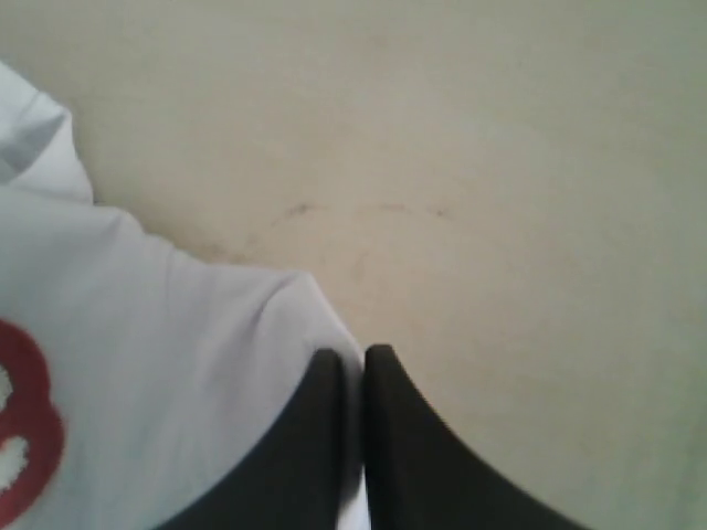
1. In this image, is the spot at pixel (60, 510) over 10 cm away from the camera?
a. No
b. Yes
b
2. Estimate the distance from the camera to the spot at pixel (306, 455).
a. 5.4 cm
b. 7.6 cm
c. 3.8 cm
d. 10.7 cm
b
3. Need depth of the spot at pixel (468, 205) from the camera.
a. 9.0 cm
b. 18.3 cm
b
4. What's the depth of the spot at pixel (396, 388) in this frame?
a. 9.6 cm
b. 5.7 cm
a
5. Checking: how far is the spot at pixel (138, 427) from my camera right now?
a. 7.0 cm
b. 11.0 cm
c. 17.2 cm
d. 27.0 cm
c
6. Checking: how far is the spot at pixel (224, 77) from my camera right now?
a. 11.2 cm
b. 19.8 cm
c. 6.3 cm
b
